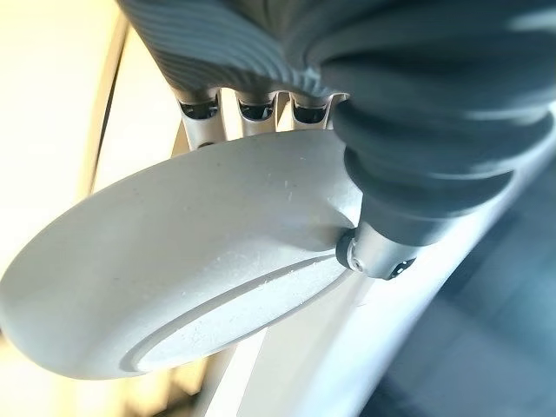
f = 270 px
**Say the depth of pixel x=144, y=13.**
around 6 cm

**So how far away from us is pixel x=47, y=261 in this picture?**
around 9 cm

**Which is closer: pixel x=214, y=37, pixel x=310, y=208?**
pixel x=214, y=37

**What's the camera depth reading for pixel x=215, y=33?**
around 7 cm

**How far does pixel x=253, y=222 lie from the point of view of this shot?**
around 10 cm

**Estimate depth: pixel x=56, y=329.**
around 9 cm

